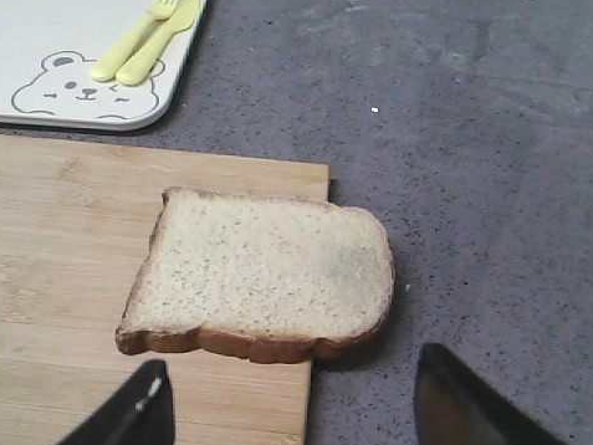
Projected onto the approach axis, the distance from the fingertips to the wooden cutting board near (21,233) comes to 9.7 inches.
To line the gripper up with the wooden cutting board, it needs to move 6.4 inches to the left.
